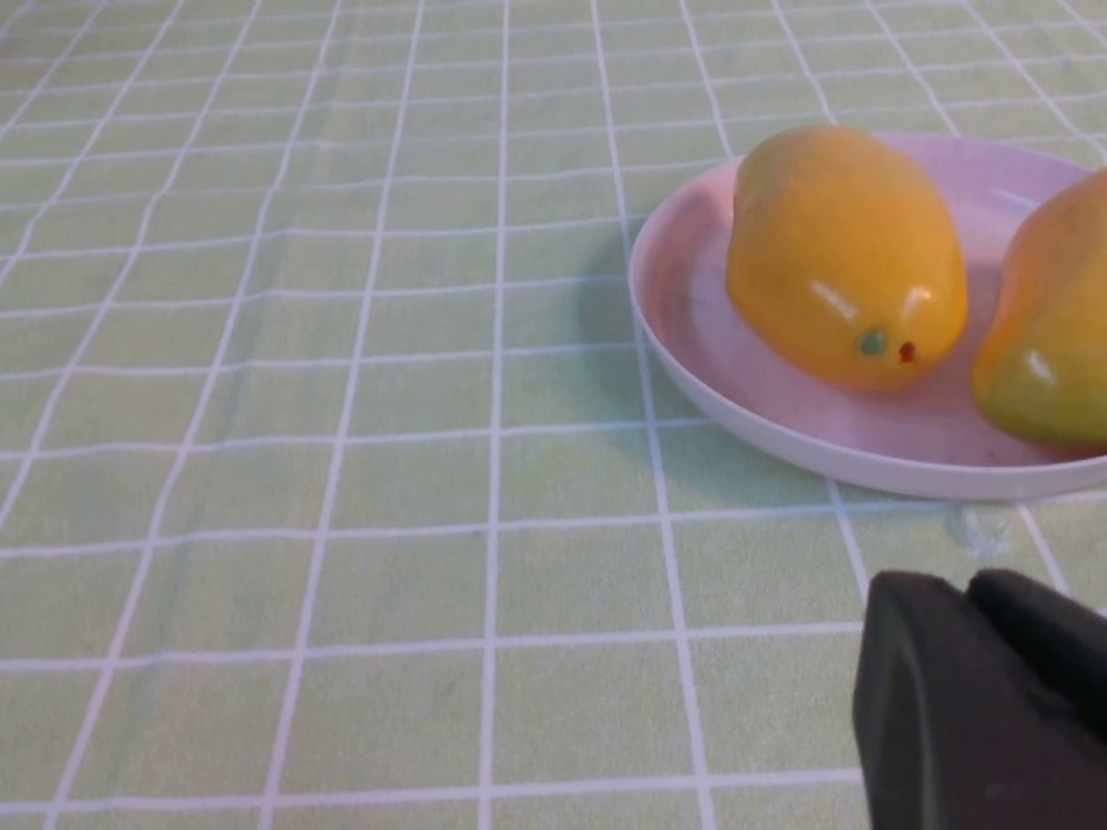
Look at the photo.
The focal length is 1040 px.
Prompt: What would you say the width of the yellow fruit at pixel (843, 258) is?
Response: About 6.5 centimetres, judging by the image.

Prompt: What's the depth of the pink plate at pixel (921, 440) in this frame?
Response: Depth: 30.9 centimetres.

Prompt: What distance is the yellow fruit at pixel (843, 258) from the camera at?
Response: Estimated at 28.9 centimetres.

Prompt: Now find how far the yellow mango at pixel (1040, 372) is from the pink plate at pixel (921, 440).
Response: Around 4.3 centimetres.

